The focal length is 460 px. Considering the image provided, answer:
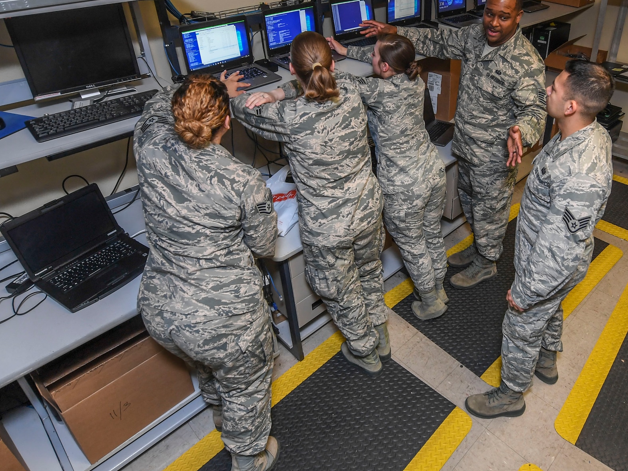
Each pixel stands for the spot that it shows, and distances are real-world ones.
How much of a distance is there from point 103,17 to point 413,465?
238 centimetres

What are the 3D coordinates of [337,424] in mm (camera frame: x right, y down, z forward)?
(115, 881, 2173)

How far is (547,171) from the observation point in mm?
1624

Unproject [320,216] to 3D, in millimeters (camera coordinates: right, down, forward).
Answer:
(29, -81, 1935)

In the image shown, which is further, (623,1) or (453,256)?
(623,1)

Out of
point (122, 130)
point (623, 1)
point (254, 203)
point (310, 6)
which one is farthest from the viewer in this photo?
point (623, 1)

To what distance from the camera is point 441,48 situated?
8.58 ft

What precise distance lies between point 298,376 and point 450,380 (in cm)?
77

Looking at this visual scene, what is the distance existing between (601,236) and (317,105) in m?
2.50

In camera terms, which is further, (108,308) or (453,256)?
(453,256)

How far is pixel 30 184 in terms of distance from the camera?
2339 mm

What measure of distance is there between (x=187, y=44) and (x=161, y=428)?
1.87m

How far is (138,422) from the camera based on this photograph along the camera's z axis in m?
2.06

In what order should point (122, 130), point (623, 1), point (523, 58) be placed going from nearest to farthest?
point (122, 130)
point (523, 58)
point (623, 1)

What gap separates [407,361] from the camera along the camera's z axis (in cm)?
243

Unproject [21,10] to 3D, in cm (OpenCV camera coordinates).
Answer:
(-97, -75, 157)

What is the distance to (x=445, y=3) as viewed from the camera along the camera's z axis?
3504mm

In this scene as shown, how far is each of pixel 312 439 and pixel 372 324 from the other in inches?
24.2

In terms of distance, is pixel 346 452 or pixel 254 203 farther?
pixel 346 452

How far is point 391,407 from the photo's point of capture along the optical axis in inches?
87.4

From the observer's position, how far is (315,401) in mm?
2287

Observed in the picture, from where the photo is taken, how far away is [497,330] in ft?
8.32

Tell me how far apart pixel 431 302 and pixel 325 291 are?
813mm
